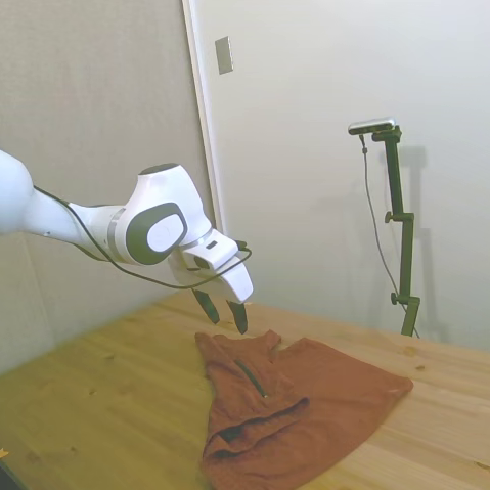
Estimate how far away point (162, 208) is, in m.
0.624
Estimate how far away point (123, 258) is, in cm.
62.9
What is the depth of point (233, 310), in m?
0.756
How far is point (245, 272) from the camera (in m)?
0.699
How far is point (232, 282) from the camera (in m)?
0.682
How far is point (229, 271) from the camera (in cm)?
68.1
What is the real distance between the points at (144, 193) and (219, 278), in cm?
19.6
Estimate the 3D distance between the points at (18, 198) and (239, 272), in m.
0.351
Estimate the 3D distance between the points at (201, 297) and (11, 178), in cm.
44.3
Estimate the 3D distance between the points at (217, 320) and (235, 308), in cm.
10.6
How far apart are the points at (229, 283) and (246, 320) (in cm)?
13.6
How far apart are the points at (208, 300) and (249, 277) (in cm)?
15.2
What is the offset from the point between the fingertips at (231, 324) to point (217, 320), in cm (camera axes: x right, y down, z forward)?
-3.0, -0.5, 1.9
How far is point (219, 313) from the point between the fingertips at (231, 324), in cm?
3.9
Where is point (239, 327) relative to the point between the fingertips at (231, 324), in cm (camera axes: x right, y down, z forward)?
1.7, -0.3, -4.5
